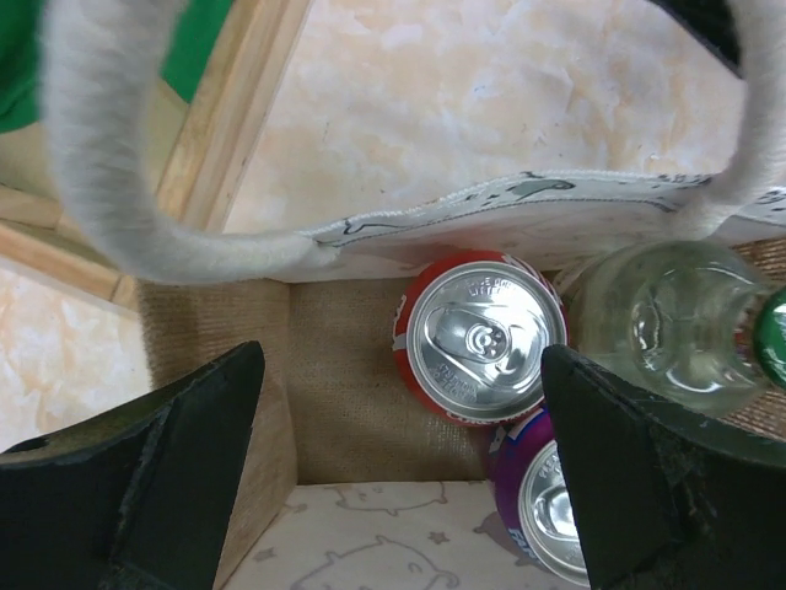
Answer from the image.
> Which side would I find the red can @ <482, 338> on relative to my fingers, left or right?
right
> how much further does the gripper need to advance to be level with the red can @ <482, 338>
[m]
0.012 m
